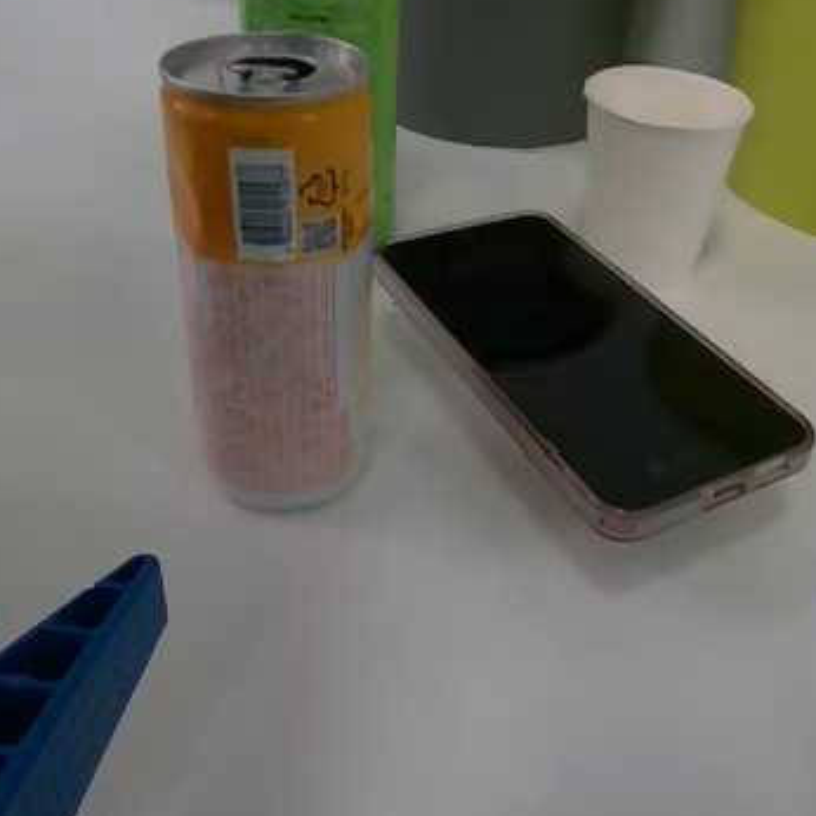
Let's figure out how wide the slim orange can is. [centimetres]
It's about 5.0 cm across.
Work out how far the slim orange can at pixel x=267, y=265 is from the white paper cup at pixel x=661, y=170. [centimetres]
Around 19.6 cm, point to point.
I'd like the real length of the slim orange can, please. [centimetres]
Approximately 13.8 cm.
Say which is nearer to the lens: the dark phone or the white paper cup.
The dark phone sits closer.
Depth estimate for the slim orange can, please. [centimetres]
It's about 23.3 cm away.
